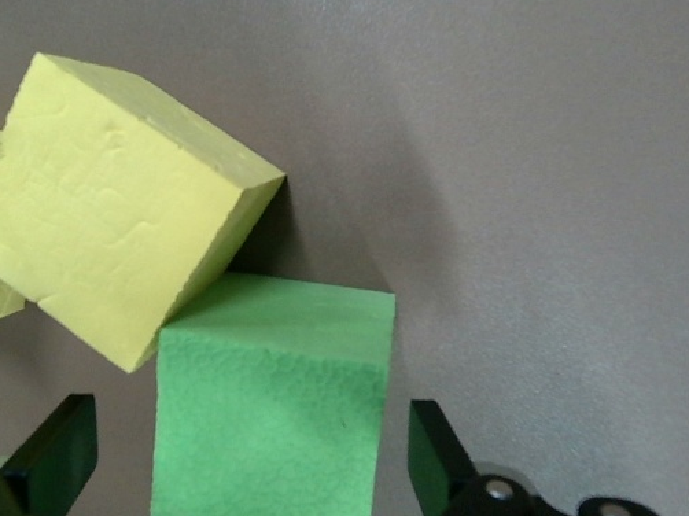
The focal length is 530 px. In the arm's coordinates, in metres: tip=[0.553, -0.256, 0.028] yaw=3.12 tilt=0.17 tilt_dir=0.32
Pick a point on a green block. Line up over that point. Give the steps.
Green block: at (275, 364)
Going straight down, the gripper lands at: (253, 426)
Offset right in the image ≈ 0.011 m
Offset up in the image ≈ 0.031 m
Image right, in the arm's axes = (cos(yaw), sin(yaw)) = (cos(3.12), sin(3.12)) = (-1.000, 0.022)
Image up, in the arm's axes = (-sin(yaw), cos(yaw)) = (-0.022, -1.000)
Move = offset right × image right + offset up × image up = 0.011 × (-1.000, 0.022) + 0.031 × (-0.022, -1.000) = (-0.012, -0.031) m
Target = tip + move = (0.553, -0.256) + (-0.012, -0.031) = (0.541, -0.287) m
Length of the move = √((-0.012)² + (-0.031)²) = 0.033 m
Already lined up (within 0.02 m)? 0.033 ≥ 0.02, so no
